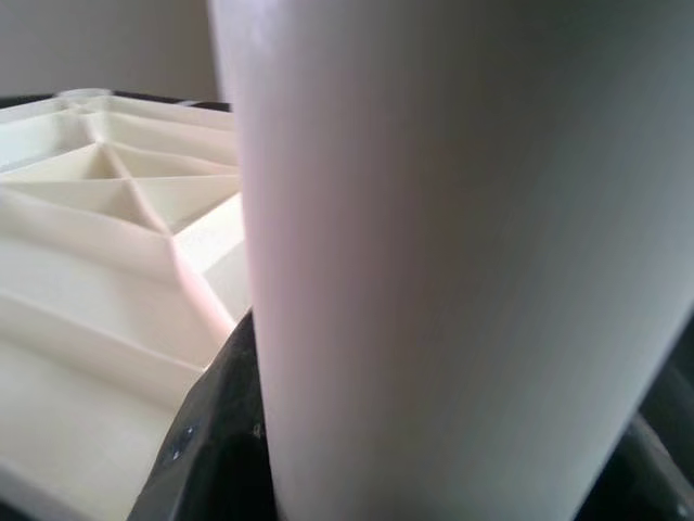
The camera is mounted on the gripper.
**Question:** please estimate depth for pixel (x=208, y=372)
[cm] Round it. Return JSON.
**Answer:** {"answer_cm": 7}

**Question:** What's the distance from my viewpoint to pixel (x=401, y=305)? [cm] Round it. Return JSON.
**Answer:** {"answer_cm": 5}

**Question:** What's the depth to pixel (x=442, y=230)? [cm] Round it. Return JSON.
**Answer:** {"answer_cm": 5}

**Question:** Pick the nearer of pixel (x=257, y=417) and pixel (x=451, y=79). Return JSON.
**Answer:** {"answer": "pixel (x=451, y=79)"}

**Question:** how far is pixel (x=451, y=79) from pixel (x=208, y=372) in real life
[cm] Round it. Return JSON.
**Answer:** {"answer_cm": 5}

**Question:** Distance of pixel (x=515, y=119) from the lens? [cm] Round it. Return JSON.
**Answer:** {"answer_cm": 4}

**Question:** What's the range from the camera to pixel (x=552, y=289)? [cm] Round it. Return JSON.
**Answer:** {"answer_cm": 5}

